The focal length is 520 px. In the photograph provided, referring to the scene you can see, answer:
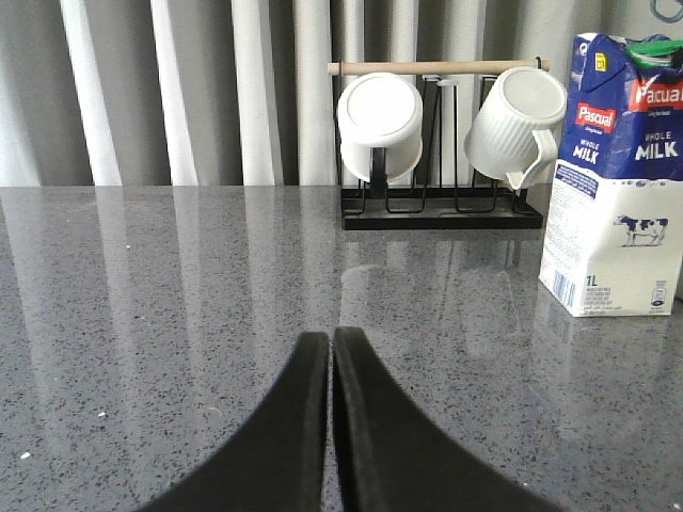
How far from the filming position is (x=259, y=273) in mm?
488

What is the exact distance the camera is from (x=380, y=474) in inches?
2.54

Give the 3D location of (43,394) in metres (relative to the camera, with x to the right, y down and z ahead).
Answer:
(-0.184, 0.100, 0.325)

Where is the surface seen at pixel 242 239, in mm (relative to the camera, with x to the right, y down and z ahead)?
(-109, 8, 570)

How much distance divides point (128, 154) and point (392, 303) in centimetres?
52.8

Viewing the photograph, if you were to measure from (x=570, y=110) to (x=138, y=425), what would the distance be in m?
0.373

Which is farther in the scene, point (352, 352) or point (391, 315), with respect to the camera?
point (391, 315)

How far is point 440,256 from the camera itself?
521mm

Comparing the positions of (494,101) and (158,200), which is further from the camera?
(158,200)

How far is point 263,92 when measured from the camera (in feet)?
2.373

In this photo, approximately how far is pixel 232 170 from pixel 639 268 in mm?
581

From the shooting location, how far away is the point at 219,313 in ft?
1.371

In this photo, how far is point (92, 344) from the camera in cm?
37.8

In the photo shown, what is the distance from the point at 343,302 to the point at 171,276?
16.6 cm

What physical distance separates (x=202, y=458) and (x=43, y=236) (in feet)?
1.372

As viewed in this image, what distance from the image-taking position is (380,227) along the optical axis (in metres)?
0.593

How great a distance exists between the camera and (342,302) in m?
0.433

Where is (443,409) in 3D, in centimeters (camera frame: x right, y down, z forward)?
(5.9, 10.4, 30.8)

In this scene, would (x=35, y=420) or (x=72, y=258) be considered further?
(x=72, y=258)

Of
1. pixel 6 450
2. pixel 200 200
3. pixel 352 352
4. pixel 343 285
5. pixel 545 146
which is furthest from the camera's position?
pixel 200 200

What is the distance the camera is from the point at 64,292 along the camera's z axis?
1.491 ft

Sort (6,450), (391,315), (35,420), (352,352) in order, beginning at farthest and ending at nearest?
(391,315) → (35,420) → (6,450) → (352,352)

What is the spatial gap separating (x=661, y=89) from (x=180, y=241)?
453 millimetres
